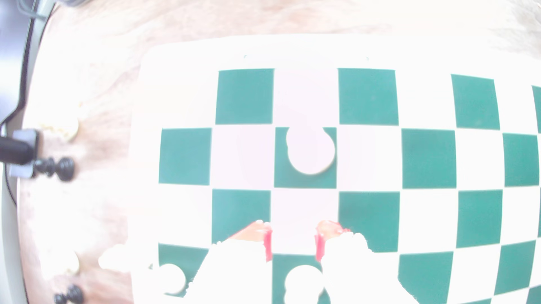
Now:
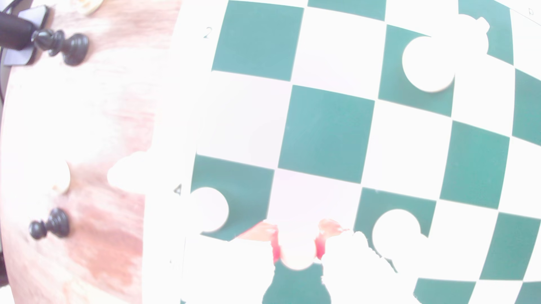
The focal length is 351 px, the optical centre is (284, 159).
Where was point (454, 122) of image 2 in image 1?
[340, 192]
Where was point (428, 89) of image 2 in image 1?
[312, 172]
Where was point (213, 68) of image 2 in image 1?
[158, 182]
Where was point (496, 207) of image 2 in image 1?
[395, 251]
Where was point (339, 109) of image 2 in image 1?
[246, 200]
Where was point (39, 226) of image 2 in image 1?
[61, 297]
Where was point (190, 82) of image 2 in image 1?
[146, 192]
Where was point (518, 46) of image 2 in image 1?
[403, 105]
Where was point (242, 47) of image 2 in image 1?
[175, 163]
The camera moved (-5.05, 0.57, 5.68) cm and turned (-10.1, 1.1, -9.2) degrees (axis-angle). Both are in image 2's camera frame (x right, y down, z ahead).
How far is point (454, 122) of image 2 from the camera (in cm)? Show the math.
Same point in image 1: (340, 192)
Lens distortion: too large to triangulate
Estimated depth ≈ 14.1 cm
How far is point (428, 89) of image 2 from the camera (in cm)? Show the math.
Same point in image 1: (312, 172)
Lens distortion: too large to triangulate
Estimated depth ≈ 13.9 cm
